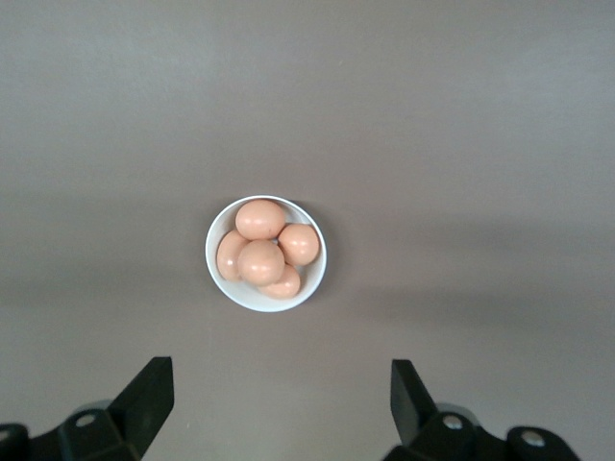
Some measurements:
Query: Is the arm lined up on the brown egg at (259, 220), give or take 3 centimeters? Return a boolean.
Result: False
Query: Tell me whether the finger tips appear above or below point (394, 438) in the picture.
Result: Above
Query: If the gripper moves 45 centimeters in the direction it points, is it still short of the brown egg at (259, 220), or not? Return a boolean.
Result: False
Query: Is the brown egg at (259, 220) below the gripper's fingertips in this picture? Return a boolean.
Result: False
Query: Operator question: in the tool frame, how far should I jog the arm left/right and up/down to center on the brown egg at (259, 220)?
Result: Left: 3.4 centimeters / up: 4.9 centimeters
